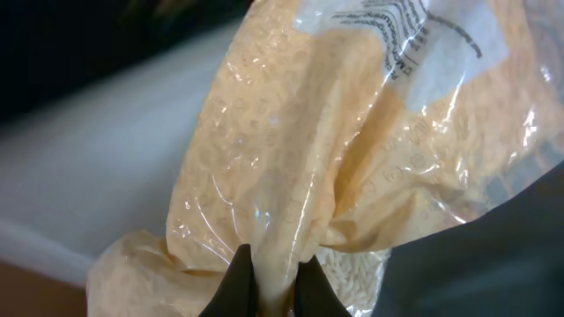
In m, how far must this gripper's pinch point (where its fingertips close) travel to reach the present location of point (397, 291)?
0.380

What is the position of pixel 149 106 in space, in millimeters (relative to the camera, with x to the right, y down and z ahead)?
(-174, -69, 371)

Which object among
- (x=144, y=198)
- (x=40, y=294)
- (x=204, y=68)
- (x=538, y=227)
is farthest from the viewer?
(x=40, y=294)

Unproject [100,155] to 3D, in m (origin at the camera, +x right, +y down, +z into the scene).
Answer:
(-0.263, -0.005, 0.410)

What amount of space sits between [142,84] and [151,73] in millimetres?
18

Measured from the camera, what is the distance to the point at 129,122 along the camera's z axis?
1.253 ft

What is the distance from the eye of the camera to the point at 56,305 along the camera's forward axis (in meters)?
0.598

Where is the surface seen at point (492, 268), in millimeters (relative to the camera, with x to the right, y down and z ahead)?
(293, 153, 396)

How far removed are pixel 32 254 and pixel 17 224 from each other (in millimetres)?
102

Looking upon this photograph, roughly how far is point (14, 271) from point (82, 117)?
421 millimetres

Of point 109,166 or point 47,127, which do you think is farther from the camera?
point 109,166

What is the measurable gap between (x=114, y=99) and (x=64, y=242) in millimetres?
350

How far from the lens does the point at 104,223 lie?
0.512 metres

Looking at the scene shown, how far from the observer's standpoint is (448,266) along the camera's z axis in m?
0.392

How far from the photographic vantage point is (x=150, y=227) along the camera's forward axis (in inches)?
21.29

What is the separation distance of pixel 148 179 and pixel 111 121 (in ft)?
0.374

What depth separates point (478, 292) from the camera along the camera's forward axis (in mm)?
389

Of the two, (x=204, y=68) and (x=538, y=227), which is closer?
(x=204, y=68)

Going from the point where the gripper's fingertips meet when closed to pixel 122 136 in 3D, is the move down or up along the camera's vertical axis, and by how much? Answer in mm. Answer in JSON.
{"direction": "up", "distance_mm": 65}

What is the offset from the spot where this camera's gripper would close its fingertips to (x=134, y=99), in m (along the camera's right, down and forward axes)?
(-0.188, -0.110, 0.267)

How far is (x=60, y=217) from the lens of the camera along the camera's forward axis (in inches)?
19.05

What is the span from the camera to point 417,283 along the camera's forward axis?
0.396 meters

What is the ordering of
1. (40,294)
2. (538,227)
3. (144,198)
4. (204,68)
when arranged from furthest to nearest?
(40,294)
(144,198)
(538,227)
(204,68)

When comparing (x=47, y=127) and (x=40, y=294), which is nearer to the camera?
(x=47, y=127)

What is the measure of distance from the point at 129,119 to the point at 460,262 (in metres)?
0.491

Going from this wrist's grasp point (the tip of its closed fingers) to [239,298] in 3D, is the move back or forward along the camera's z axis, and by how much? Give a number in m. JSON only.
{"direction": "back", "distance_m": 0.034}

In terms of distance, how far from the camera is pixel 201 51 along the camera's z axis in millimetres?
345
